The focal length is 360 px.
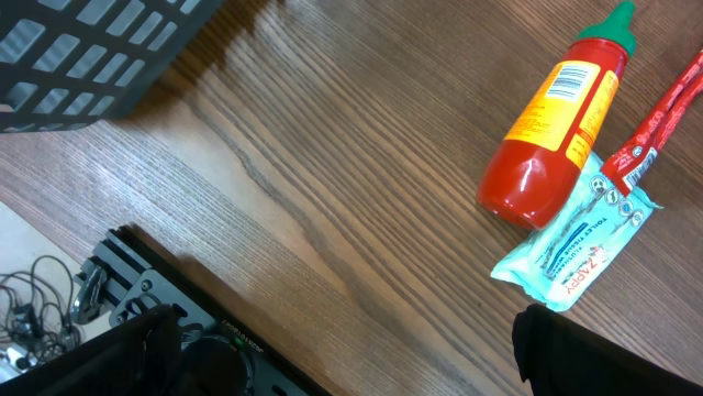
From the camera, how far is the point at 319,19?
0.987 ft

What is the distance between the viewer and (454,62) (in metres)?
0.298

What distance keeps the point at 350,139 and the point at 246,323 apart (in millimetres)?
196

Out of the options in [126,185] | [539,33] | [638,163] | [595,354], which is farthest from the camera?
[126,185]

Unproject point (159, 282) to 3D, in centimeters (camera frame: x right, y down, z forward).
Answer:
(-16.5, 7.1, 30.5)

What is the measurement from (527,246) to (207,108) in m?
0.293

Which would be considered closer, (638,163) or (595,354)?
(595,354)

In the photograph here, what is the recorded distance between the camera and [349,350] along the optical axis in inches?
12.94

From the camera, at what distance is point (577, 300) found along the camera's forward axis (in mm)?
311

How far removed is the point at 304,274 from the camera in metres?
0.324

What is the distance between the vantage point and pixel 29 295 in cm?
34.3

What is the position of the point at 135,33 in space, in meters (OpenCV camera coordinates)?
(-0.139, -0.107, 0.228)

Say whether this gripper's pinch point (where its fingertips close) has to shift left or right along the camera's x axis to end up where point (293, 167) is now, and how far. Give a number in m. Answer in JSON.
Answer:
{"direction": "left", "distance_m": 0.050}

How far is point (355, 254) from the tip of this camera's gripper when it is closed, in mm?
225

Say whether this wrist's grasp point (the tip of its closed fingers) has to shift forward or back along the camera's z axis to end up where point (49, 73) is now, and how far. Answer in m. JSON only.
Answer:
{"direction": "forward", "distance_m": 0.102}

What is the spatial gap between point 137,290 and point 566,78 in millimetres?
380

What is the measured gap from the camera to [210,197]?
1.057 feet

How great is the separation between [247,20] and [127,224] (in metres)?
0.215

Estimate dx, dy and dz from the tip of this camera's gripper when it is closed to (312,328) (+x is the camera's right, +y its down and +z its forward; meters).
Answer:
(-0.035, 0.085, 0.234)

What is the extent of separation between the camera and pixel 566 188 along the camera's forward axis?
250 mm

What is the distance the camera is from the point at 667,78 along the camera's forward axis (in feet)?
0.950

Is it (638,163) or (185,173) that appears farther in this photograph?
(185,173)

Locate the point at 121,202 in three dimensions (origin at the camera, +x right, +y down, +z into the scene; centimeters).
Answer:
(-21.4, 0.4, 32.8)

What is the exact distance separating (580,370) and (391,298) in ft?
0.830

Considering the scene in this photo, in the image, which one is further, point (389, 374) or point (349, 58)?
point (389, 374)

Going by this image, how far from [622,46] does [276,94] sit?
26.6cm

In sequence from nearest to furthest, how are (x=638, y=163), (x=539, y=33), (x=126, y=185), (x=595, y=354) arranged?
(x=595, y=354), (x=638, y=163), (x=539, y=33), (x=126, y=185)
